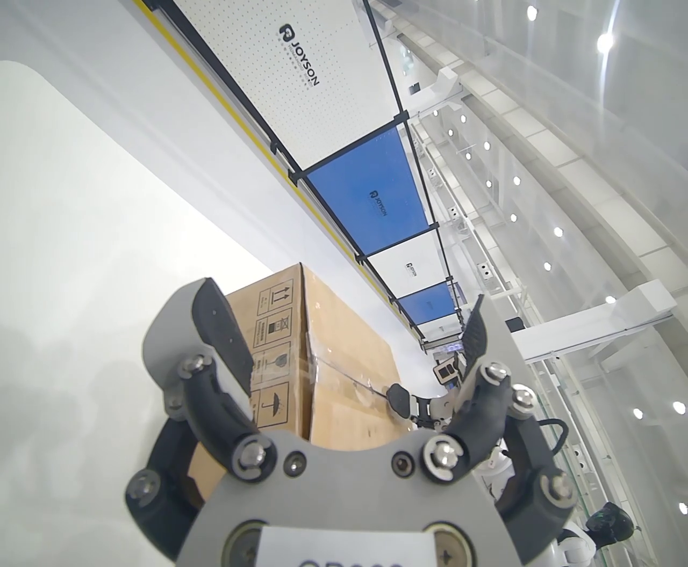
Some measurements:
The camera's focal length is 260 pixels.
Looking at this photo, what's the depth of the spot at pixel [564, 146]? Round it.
around 22 feet
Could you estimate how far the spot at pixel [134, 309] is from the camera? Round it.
around 1 foot
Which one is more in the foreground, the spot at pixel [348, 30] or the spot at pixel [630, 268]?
the spot at pixel [348, 30]
